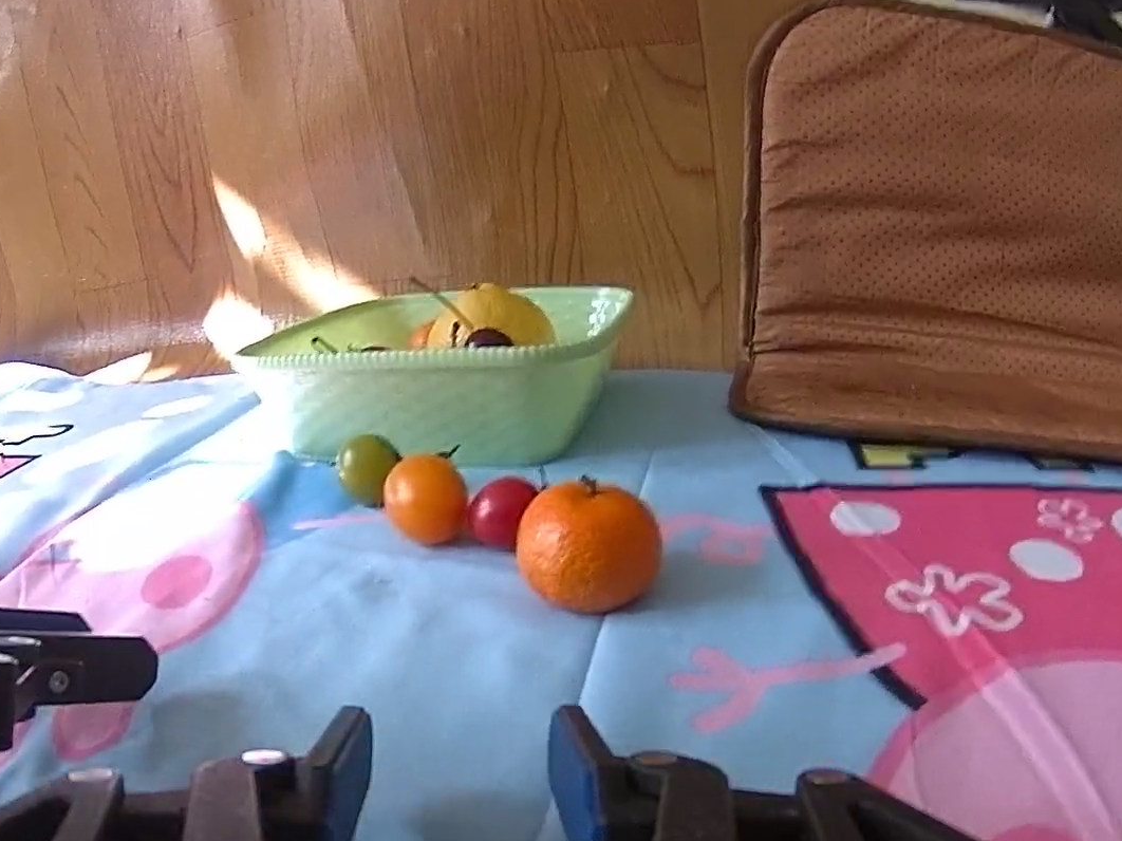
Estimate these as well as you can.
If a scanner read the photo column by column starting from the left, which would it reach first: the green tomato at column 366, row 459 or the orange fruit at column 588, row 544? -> The green tomato
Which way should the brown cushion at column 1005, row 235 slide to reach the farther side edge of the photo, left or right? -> Left
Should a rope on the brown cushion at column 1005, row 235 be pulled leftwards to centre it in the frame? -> Yes
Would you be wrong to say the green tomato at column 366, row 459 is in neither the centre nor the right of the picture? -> No
